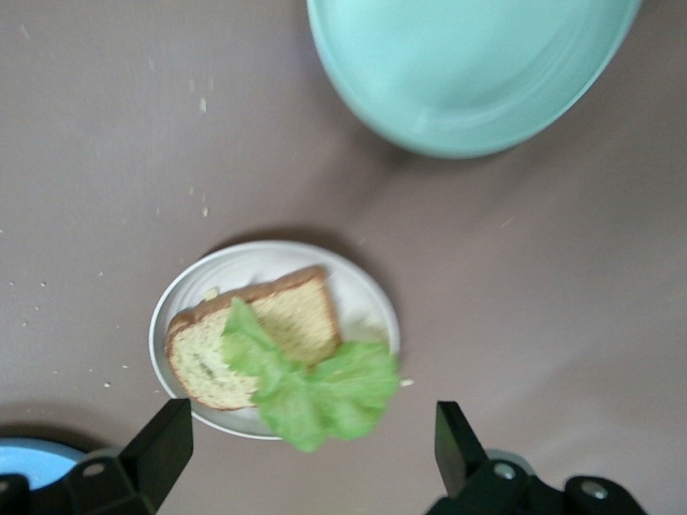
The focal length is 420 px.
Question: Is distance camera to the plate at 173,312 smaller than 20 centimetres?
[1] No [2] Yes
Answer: [1]

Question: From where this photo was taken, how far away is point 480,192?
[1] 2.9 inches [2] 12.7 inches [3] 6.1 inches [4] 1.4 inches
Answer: [2]

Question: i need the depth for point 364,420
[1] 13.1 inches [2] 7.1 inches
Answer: [1]

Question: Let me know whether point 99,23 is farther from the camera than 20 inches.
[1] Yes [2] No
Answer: [2]

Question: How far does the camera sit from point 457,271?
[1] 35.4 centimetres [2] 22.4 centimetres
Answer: [1]

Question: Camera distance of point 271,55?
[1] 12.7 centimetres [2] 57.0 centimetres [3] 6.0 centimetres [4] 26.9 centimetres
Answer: [4]

